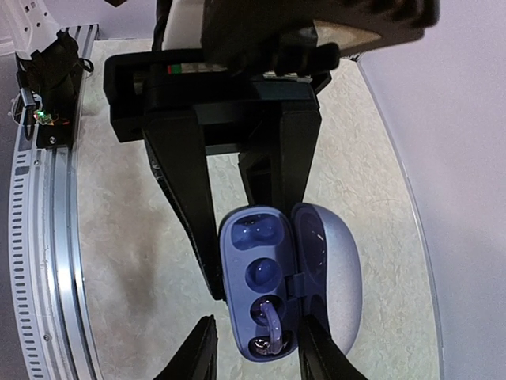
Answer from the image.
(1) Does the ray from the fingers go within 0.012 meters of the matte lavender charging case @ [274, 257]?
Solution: no
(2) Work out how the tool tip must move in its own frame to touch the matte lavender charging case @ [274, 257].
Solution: 0.006 meters right, 0.025 meters up, 0.013 meters forward
